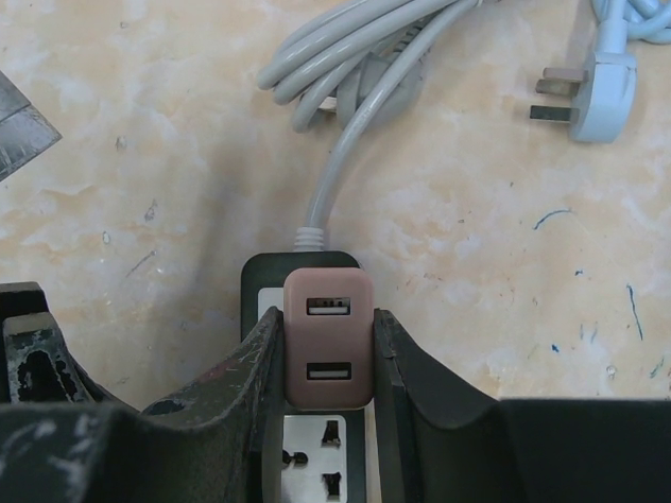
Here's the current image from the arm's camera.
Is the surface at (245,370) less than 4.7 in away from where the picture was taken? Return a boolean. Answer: true
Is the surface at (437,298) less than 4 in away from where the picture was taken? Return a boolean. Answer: false
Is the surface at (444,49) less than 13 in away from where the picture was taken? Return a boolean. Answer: true
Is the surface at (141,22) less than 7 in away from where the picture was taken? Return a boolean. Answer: false
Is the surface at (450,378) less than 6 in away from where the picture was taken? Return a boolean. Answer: true
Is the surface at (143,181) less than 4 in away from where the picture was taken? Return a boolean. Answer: false
